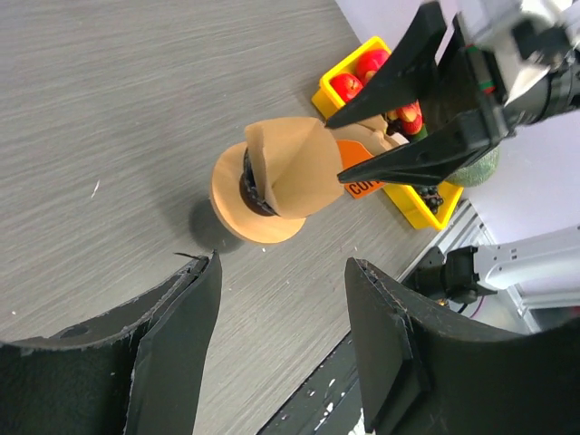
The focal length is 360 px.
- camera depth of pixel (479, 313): 77.8 cm
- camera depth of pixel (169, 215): 47.7 cm
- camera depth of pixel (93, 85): 47.1 cm
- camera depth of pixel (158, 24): 55.1 cm
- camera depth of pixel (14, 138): 40.6 cm
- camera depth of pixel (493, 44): 16.6 cm
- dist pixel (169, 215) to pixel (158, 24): 31.2 cm
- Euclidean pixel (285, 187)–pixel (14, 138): 32.2 cm
